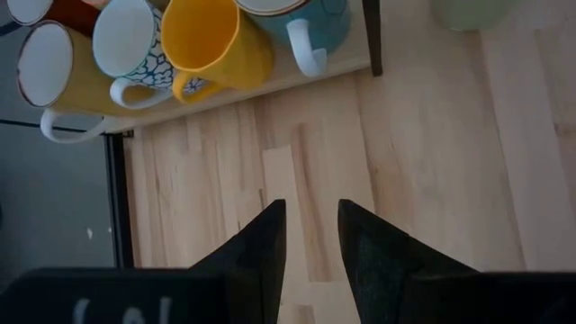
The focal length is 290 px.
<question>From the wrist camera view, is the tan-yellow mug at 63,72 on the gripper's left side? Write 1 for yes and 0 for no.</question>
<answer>1</answer>
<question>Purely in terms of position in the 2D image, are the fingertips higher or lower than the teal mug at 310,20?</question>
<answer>In the 2D image, the fingertips appear lower than the teal mug at 310,20.</answer>
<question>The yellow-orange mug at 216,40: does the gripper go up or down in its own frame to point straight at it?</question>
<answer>Go up.</answer>
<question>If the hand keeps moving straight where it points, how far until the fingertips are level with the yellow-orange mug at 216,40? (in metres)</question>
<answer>About 0.25 metres, forward only.</answer>
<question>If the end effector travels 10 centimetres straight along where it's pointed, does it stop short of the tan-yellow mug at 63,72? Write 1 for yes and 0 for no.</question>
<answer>1</answer>
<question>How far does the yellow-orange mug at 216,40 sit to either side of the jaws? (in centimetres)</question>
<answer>From here, 9 centimetres left.</answer>
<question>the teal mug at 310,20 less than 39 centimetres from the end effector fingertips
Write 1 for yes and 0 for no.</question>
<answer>1</answer>
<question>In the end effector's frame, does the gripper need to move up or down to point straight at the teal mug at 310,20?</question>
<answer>It's up.</answer>
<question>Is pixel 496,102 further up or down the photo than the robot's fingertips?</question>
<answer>Pixel 496,102 is further up in the photo.</answer>
